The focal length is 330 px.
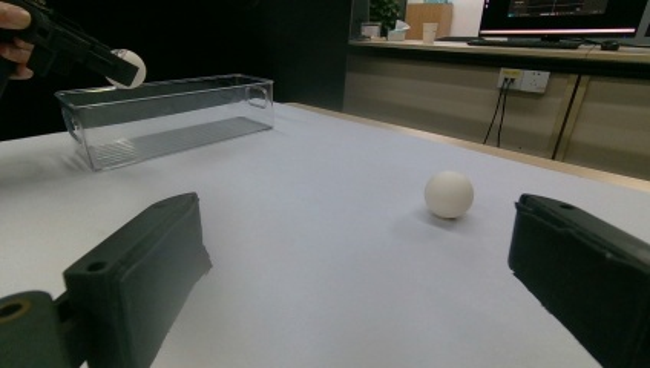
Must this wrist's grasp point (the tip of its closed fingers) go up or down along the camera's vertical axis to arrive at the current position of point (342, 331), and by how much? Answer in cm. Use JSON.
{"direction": "down", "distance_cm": 7.4}

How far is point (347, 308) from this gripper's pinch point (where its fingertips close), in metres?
0.105

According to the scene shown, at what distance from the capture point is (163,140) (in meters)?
0.401

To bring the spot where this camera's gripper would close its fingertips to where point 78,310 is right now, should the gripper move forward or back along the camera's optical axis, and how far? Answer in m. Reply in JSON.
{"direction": "back", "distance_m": 0.055}

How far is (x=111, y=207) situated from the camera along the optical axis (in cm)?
30.0

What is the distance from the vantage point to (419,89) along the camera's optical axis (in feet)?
5.312

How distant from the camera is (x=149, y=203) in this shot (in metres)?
0.309

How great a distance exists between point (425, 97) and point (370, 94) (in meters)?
0.326

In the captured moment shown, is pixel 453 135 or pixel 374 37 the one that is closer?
pixel 453 135

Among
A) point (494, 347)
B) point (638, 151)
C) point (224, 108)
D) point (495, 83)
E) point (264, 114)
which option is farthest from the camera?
point (495, 83)

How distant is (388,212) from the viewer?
0.965 feet

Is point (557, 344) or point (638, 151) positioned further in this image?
point (638, 151)

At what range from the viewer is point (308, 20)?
3.639 feet

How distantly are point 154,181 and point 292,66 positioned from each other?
865mm

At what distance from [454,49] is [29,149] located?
1465 millimetres

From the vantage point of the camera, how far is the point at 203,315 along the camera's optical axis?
0.189 metres

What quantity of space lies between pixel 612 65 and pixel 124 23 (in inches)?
58.52

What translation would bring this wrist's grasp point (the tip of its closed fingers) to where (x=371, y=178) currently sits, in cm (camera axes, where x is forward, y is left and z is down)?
(24.6, -4.2, -1.2)

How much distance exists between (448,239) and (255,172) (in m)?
0.215

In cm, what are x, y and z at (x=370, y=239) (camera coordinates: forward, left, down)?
(25.6, -3.5, 4.3)

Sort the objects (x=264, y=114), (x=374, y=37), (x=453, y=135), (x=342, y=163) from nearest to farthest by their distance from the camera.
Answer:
1. (x=342, y=163)
2. (x=264, y=114)
3. (x=453, y=135)
4. (x=374, y=37)

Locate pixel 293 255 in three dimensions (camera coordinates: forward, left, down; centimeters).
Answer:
(23.9, 2.2, 5.1)

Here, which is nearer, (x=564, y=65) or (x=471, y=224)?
(x=471, y=224)

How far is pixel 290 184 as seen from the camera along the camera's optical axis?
342 mm

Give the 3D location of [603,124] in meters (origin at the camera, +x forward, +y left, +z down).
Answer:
(1.198, -1.011, -0.213)

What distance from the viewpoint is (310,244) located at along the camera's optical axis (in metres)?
0.250

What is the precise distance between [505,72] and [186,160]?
133.6 cm
